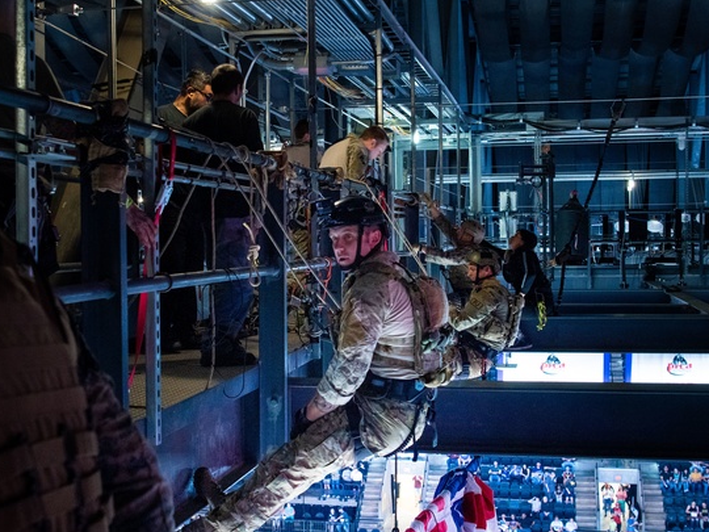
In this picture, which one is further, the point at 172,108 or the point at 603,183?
the point at 603,183

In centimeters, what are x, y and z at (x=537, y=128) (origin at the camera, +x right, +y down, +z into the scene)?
(263, -199, 1420)

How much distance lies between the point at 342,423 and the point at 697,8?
55.8 ft

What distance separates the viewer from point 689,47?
2081cm

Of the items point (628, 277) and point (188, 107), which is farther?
point (628, 277)

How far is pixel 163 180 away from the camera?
3.51 metres

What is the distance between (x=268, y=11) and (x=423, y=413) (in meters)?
3.55

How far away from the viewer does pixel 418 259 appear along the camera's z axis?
22.3 feet

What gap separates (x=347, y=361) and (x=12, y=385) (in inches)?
129

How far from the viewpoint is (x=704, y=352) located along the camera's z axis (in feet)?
31.4

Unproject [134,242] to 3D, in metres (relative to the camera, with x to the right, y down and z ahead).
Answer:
(-0.85, -0.09, 3.64)

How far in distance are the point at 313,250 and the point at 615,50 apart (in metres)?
16.5

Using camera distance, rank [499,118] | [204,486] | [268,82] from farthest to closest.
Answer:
1. [499,118]
2. [268,82]
3. [204,486]

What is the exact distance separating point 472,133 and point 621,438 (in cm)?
1044

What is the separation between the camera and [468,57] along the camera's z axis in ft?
72.9

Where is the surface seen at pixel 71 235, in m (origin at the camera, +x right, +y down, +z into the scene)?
(-1.33, -0.14, 4.42)

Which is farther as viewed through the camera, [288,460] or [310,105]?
[310,105]

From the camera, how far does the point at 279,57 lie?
840 cm

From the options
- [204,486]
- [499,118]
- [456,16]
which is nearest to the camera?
[204,486]

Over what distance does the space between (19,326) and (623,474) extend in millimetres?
12379

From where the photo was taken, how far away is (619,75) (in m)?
24.6

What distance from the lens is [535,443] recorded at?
6165 mm

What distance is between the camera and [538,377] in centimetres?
1121
